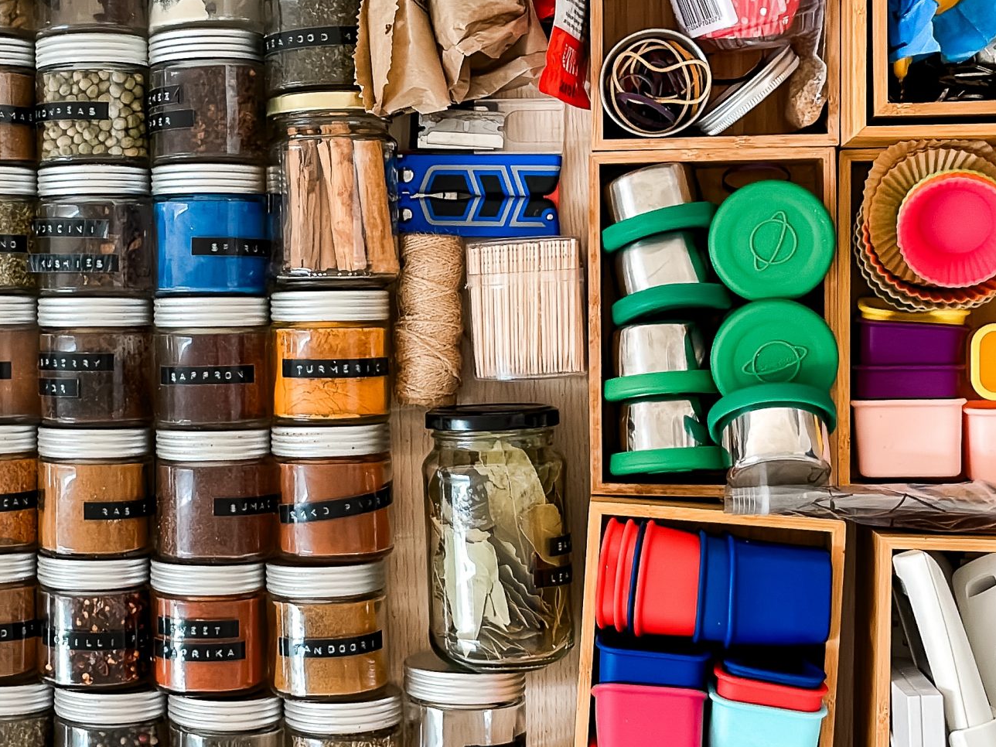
I'd like to know the width of the blue powder jar near (212, 229). No need to be exact. Approx. 5 centimetres
